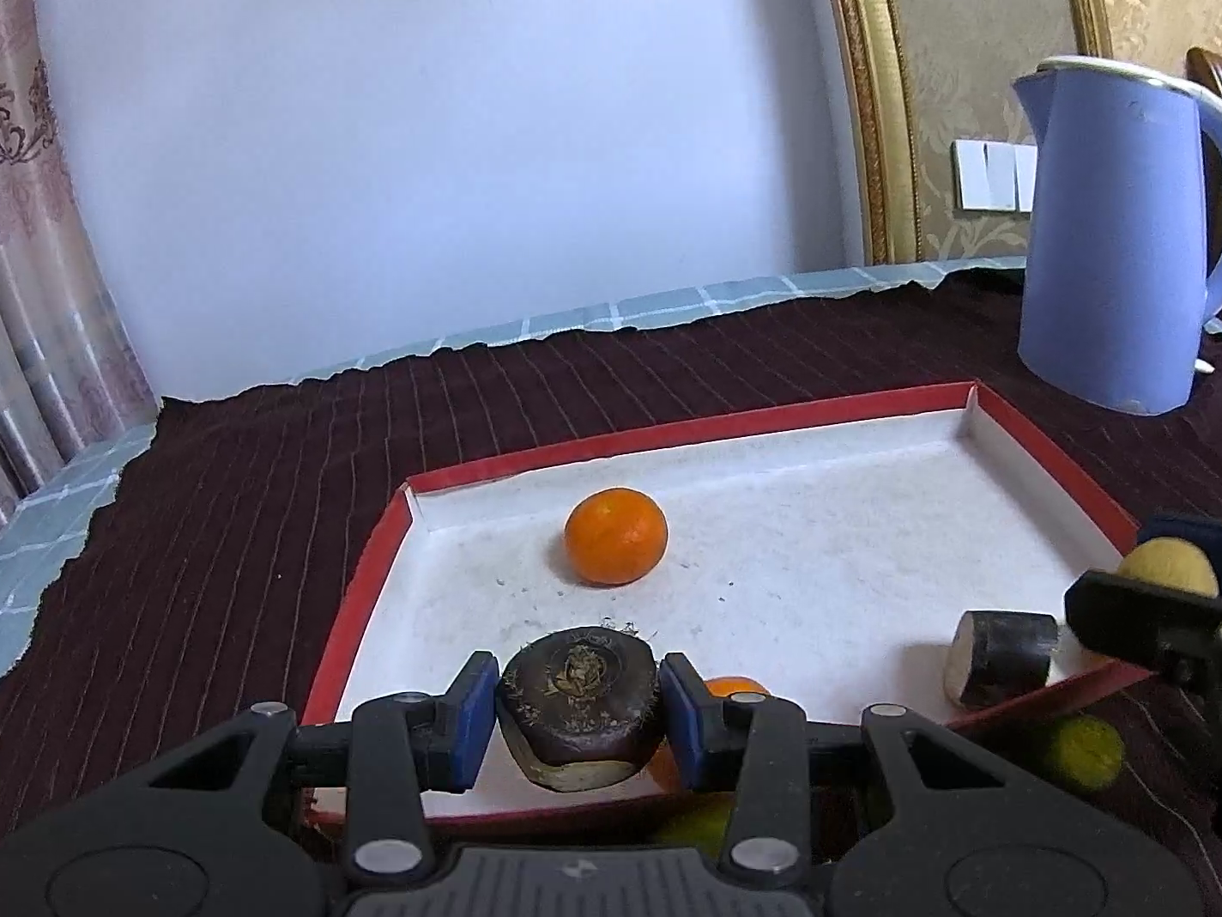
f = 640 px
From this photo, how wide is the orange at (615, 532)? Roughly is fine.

Around 4 cm

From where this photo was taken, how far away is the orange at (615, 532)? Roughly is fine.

Around 26 cm

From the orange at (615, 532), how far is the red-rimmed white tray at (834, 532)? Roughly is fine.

Around 10 cm

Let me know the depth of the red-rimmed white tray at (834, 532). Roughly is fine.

Around 27 cm

